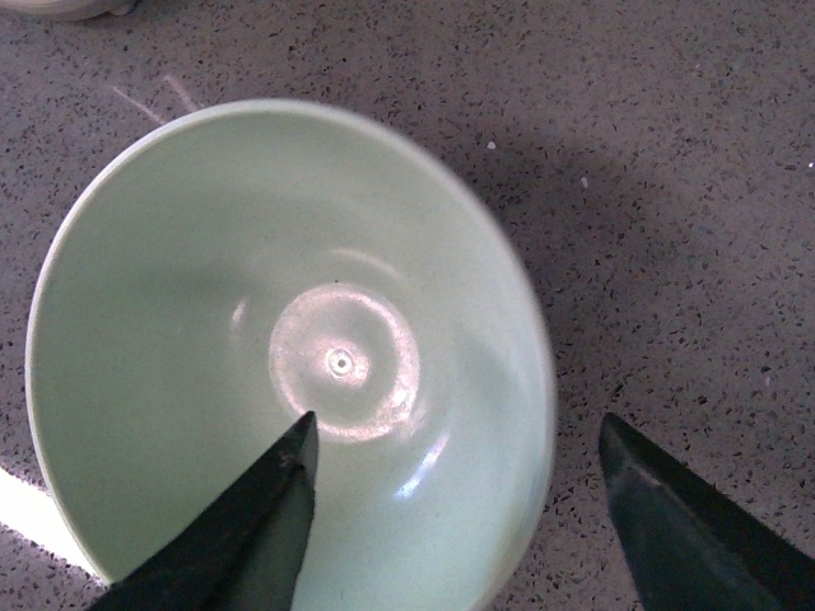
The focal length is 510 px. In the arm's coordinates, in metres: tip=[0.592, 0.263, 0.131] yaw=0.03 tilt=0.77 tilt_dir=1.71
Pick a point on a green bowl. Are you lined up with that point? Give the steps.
Green bowl: at (273, 261)
Where the gripper would land, going straight down: (451, 429)
Gap right in the picture ~ -0.057 m
Gap up in the picture ~ 0.052 m
Picture right, in the arm's axes = (cos(yaw), sin(yaw)) = (cos(0.03), sin(0.03)) = (1.000, 0.030)
Picture up, in the arm's axes = (-sin(yaw), cos(yaw)) = (-0.030, 1.000)
Move = gap right * picture right + gap up * picture up = -0.057 * (1.000, 0.030) + 0.052 * (-0.030, 1.000) = (-0.059, 0.050) m
Target = tip + move = (0.592, 0.263) + (-0.059, 0.050) = (0.533, 0.313) m
Length of the move = sqrt((-0.059)**2 + 0.050**2) = 0.077 m
Lined up (within 0.02 m)? 0.077 >= 0.02, so no
